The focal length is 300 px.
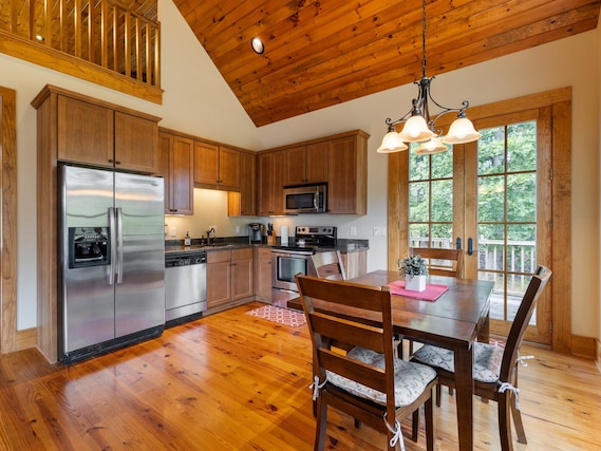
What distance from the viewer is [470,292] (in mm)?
1997

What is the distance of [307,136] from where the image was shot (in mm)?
4702

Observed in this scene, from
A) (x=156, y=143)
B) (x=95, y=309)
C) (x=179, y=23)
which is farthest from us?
(x=179, y=23)

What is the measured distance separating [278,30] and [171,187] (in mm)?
2353

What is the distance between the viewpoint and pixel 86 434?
1.73 m

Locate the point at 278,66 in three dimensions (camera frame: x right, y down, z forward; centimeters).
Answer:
(-31, -218, 410)

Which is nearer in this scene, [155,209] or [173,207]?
[155,209]

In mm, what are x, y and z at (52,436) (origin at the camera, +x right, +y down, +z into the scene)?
(-1437, 1222, 1712)

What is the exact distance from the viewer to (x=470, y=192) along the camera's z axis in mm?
3271

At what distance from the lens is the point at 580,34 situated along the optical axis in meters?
2.71

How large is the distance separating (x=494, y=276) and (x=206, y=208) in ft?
12.6

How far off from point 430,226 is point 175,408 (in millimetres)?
3067

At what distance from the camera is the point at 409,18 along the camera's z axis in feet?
9.95

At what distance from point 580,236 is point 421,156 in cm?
167

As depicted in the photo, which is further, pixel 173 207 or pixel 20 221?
pixel 173 207

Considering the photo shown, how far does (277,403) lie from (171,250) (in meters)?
2.30

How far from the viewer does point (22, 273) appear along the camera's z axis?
9.49ft

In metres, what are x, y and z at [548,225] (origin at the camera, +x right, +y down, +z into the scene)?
(2.36, 0.00, 2.90)

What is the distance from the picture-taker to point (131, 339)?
3.01 metres

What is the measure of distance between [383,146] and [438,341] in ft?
4.29

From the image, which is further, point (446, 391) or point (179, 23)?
point (179, 23)

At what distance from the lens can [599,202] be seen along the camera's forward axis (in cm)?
264

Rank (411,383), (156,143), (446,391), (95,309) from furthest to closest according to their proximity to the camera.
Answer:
(156,143) → (95,309) → (446,391) → (411,383)
